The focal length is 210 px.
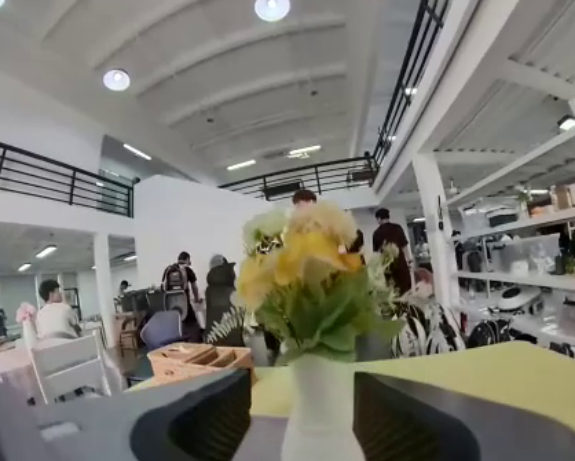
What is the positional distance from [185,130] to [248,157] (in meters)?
2.273

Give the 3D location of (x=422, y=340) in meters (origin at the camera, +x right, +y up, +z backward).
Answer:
(1.306, -1.007, -1.582)

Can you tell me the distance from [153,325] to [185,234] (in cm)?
257.1

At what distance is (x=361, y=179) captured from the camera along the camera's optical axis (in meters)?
5.583

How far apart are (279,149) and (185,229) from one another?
429.3 centimetres

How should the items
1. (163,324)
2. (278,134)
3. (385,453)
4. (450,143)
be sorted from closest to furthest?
(385,453) < (163,324) < (450,143) < (278,134)

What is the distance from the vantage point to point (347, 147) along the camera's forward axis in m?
6.454

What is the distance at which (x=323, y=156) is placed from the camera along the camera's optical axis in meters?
6.585

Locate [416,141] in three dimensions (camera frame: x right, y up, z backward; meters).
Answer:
(1.837, 1.372, -2.726)

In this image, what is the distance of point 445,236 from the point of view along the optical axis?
2.497 meters

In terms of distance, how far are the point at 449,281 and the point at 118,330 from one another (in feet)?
19.565

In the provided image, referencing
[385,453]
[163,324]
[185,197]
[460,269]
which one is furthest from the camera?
[185,197]

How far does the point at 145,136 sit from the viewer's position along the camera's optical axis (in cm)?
535.9

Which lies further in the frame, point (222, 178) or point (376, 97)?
point (222, 178)

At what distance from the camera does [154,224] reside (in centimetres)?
425.8

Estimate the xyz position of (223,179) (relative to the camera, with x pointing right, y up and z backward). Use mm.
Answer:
(-2285, 1866, -7467)

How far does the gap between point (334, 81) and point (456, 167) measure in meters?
4.118

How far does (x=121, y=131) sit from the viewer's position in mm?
4740

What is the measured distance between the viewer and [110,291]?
388.1 cm

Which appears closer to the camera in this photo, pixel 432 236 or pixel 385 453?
pixel 385 453

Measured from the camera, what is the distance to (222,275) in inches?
66.58

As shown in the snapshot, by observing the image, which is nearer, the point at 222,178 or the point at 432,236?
the point at 432,236

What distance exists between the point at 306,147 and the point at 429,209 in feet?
16.003
